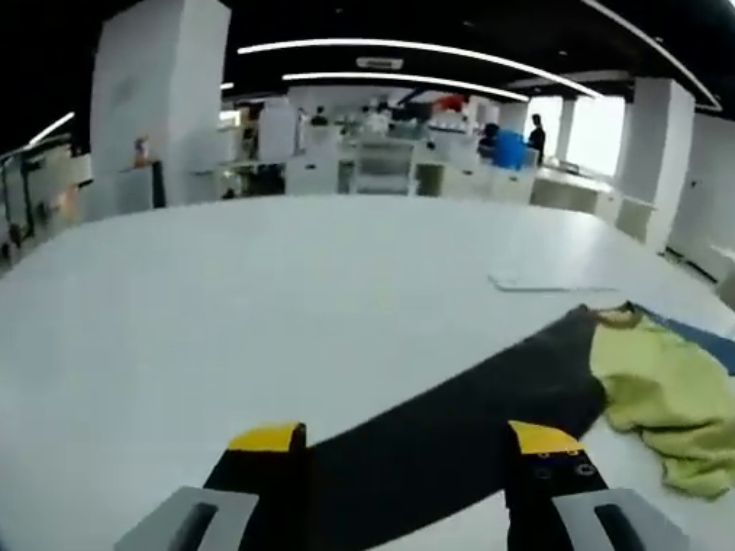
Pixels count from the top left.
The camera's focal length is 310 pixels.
Q: Please tell me the depth of the thin pale strip seen at (544, 284) as seen from the camera. Reply in plain English.
A: Looks like 1.5 feet.
Q: depth from camera for the white table seen at (218, 319)
Reply in plain English.
A: It's 1.2 feet away.
Q: How far away from the viewer does the dark sheet seen at (437, 441) sit? Reply in plain English.
A: Somewhere near 0.7 feet.
Q: How much more depth does the spot at pixel (403, 50) have than the spot at pixel (561, 351)? Reply in plain English.
A: Around 14.1 feet, I think.
Q: What's the distance from my viewpoint to the spot at pixel (441, 403)? Reply in plain English.
A: About 0.8 feet from the camera.
Q: Which one is less deep in the scene, the spot at pixel (573, 115) or the spot at pixel (470, 174)? Reply in plain English.
A: The spot at pixel (470, 174), by the look of it.
